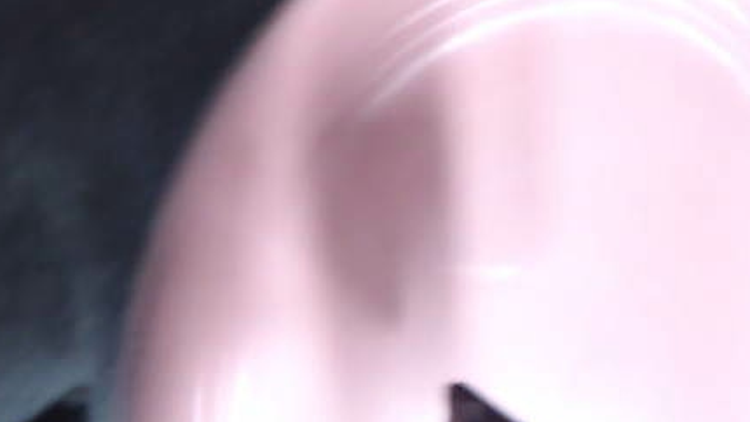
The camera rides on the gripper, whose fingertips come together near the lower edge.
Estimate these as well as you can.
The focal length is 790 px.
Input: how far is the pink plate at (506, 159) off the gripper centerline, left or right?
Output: 2.0 in right
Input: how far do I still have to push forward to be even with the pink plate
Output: 2.6 in
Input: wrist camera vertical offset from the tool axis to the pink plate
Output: 0.9 in up
